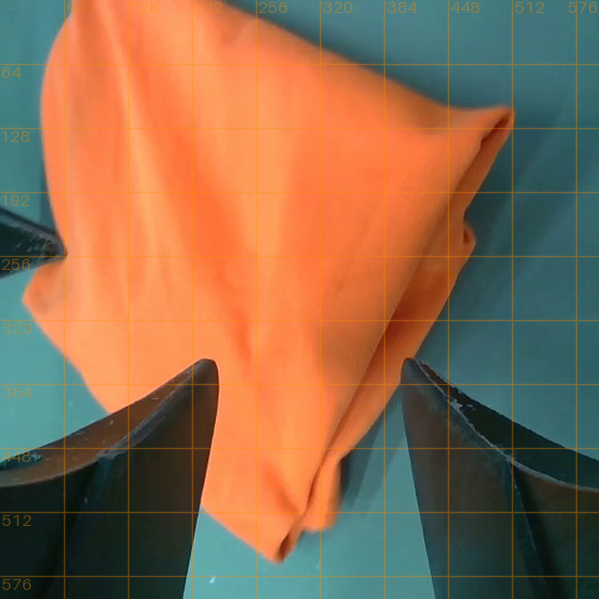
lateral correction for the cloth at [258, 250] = 1.9 centimetres left
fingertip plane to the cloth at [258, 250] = 4.9 centimetres
